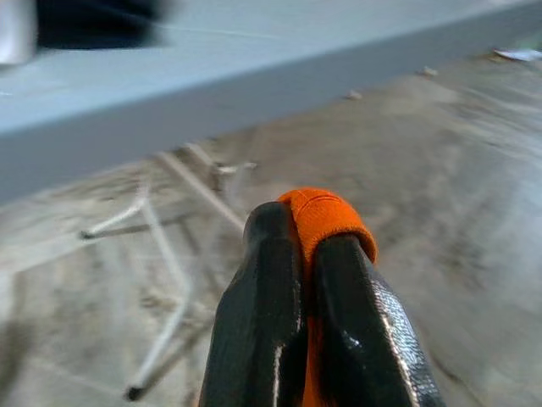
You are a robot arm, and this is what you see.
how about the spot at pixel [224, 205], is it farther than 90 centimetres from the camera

no

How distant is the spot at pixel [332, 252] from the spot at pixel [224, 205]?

52.2 centimetres

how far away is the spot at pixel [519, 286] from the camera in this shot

94.8 centimetres

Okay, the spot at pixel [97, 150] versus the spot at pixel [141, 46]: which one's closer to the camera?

the spot at pixel [97, 150]

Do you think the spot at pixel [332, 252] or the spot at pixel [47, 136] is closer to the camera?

the spot at pixel [332, 252]

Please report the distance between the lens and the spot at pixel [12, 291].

89.8 centimetres

